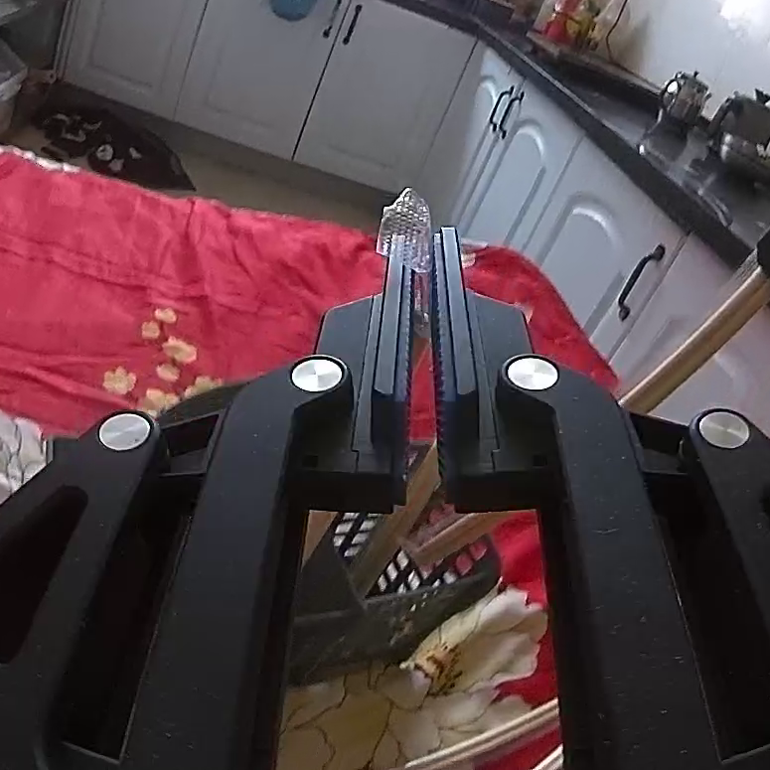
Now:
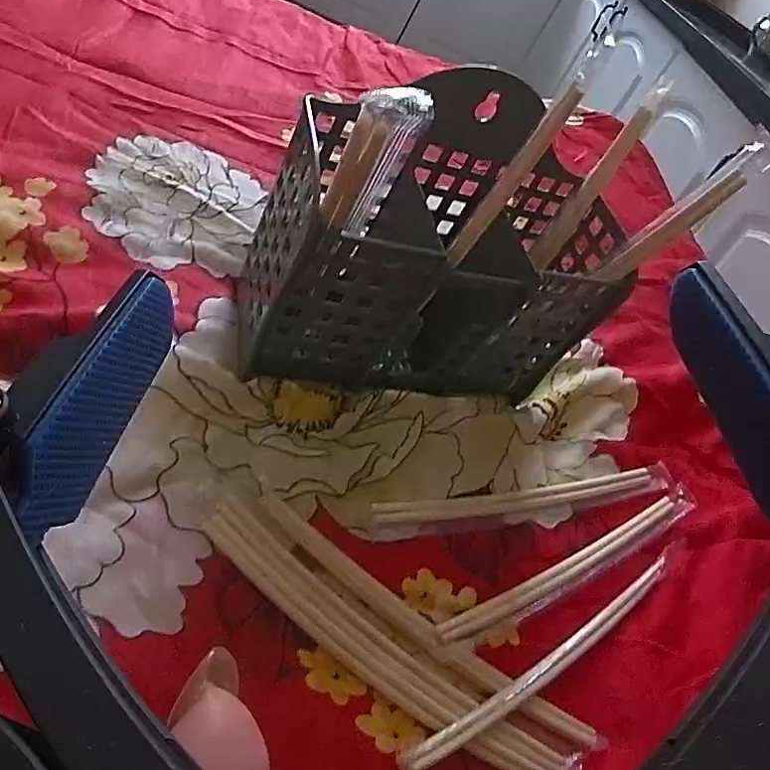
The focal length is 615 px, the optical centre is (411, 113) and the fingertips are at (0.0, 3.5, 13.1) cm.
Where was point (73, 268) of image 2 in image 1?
out of view
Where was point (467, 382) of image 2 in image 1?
[336, 655]
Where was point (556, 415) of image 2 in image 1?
[445, 670]
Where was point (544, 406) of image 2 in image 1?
[427, 667]
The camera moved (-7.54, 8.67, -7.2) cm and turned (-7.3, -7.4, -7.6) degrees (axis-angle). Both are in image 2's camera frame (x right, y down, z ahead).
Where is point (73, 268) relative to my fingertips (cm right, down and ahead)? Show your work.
Match in image 1: out of view, so can't triangulate
Estimated depth ≈ 26.6 cm
Right of the camera ≈ -16.9 cm
Down from the camera ≈ 7.8 cm
Offset = (right, down, depth) − fingertips = (-16.9, 7.8, 26.6) − (0.0, 3.5, 13.1) = (-16.9, 4.3, 13.5) cm
Between the fingers? no
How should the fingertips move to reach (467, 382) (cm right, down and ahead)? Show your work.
Match in image 1: (336, 655)
Lens distortion: too large to triangulate
Estimated depth ≈ 31.1 cm
Right of the camera ≈ 3.0 cm
Down from the camera ≈ 14.6 cm
Offset = (right, down, depth) − fingertips = (3.0, 14.6, 31.1) − (0.0, 3.5, 13.1) = (3.0, 11.1, 18.0) cm
Between the fingers? no
